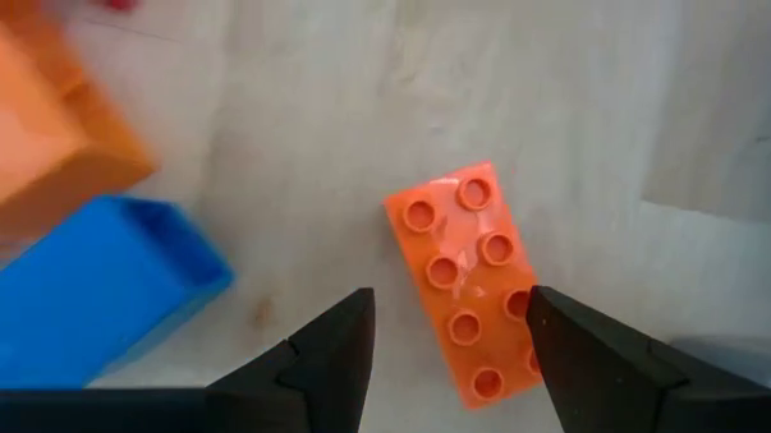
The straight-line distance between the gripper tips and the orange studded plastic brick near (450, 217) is 0.023 m.
